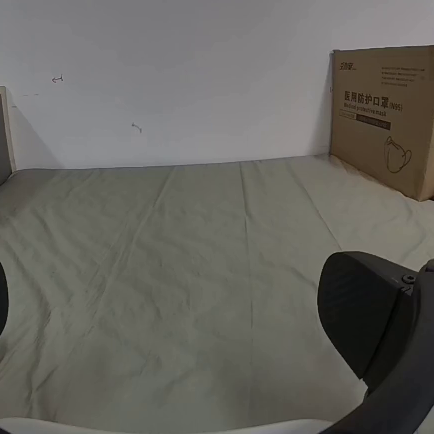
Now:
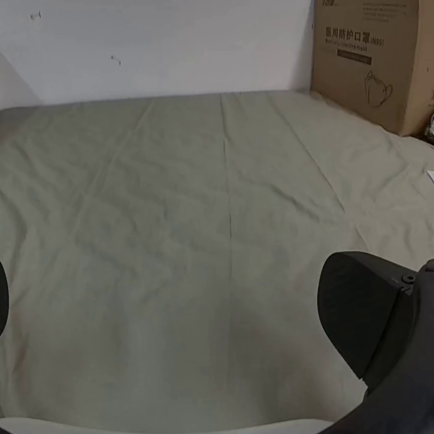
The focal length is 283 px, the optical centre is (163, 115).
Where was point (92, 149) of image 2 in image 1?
[113, 224]
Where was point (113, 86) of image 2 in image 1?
[133, 153]
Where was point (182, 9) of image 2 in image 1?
[202, 78]
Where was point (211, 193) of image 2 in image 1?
[232, 277]
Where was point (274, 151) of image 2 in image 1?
[295, 229]
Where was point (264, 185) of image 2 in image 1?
[285, 267]
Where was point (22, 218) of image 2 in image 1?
[45, 297]
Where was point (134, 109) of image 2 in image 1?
[154, 179]
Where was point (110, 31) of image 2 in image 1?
[131, 99]
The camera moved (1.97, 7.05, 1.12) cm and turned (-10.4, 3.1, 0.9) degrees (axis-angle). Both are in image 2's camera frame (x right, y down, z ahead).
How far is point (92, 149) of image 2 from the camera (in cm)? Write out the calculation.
Match in image 1: (113, 224)
Lens distortion: too large to triangulate
Estimated depth ≈ 73.4 cm
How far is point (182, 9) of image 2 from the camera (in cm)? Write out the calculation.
Match in image 1: (202, 78)
Lens distortion: too large to triangulate
Estimated depth ≈ 111.2 cm
